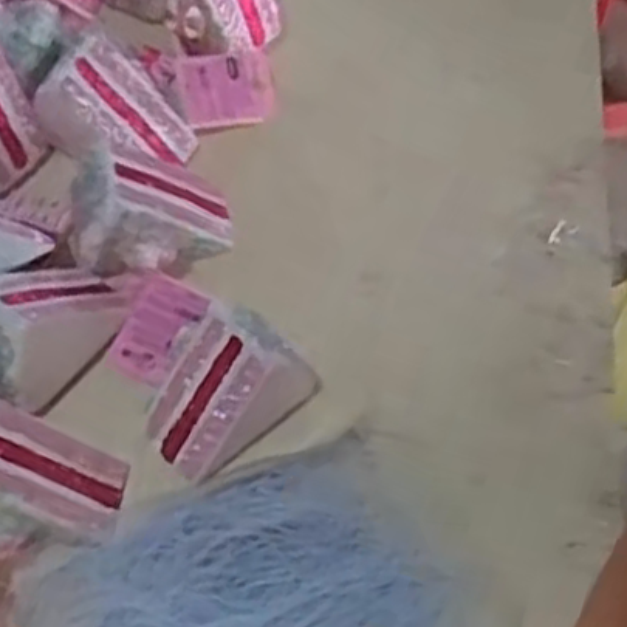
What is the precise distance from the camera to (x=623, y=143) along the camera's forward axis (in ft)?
7.848

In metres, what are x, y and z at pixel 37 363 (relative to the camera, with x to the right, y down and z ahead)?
(-0.147, 0.027, 0.578)

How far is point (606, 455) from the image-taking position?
1.981 feet

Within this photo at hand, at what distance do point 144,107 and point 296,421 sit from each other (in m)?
0.228

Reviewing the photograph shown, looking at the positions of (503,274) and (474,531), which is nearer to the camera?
(474,531)

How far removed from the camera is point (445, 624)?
0.532m

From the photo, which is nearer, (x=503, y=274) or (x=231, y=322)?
(x=231, y=322)

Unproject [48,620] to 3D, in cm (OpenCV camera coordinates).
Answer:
(-13.4, 15.6, 53.6)

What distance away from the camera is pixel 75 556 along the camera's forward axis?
55.4cm

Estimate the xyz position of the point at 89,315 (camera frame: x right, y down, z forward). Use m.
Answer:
(-0.123, 0.002, 0.596)

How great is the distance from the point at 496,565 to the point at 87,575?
0.216 m

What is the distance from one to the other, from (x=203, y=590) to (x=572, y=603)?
194 mm

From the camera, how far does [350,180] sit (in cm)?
73.6

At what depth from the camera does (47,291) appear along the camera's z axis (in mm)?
599

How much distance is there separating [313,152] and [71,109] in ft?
0.540

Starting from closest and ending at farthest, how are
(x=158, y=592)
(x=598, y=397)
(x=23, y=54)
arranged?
(x=158, y=592) < (x=598, y=397) < (x=23, y=54)

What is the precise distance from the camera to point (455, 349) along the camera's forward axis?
0.637 m

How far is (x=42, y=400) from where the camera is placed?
0.584 meters

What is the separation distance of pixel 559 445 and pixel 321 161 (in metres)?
0.265

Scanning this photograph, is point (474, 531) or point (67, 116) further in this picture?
point (67, 116)

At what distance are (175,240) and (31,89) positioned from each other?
142 millimetres

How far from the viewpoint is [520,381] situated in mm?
630

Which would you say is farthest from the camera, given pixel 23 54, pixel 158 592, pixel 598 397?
pixel 23 54
